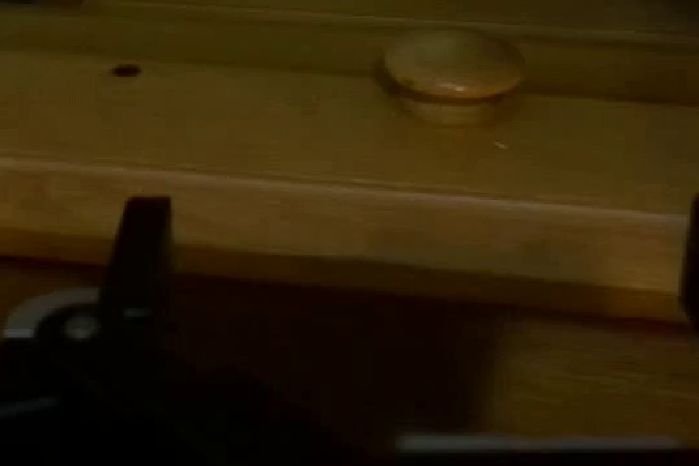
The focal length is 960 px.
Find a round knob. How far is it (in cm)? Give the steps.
Position in the image: (454, 69)
Endpoints: (390, 77), (523, 77)
Apparent size = 523 − 390 = 133 px
Real size ≈ 3.9 cm
Depth = focal length × real size / apparent size = 960 × 3.9 / 133 = 28.2 cm
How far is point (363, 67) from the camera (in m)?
0.323
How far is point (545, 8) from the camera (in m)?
0.711
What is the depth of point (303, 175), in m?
0.270
